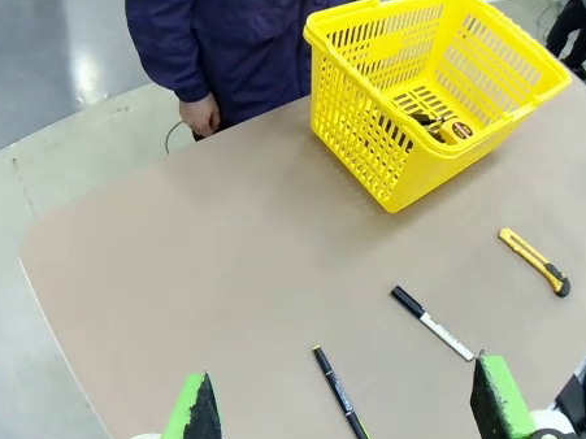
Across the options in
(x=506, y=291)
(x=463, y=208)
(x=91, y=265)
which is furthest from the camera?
(x=463, y=208)

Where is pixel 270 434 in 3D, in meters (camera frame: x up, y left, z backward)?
(-0.233, 0.027, -0.474)

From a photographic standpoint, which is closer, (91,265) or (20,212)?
(91,265)

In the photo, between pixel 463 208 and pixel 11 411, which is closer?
pixel 463 208

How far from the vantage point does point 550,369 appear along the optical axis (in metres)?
0.563

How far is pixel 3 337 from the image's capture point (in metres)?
1.314

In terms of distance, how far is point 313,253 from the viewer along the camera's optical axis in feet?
1.970

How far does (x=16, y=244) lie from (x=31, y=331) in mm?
338

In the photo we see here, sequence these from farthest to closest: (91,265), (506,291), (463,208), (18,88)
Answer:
(18,88)
(463,208)
(506,291)
(91,265)

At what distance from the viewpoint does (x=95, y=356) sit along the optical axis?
487 millimetres

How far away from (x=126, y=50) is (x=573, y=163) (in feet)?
6.440

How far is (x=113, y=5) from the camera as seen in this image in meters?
2.228

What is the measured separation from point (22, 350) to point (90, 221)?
104.0 cm

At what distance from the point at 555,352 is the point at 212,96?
0.739 meters

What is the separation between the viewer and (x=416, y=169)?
0.538m

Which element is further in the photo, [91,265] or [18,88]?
[18,88]

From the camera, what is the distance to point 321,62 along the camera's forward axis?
1.871 feet

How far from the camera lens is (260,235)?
60.2cm

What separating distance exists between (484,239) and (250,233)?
34.5cm

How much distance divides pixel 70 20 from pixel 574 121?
2326mm

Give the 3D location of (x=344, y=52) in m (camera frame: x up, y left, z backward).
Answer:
(0.238, -0.071, -0.637)

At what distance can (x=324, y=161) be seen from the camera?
68.3 centimetres

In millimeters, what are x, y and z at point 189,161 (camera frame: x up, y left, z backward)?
(82, 146, -644)
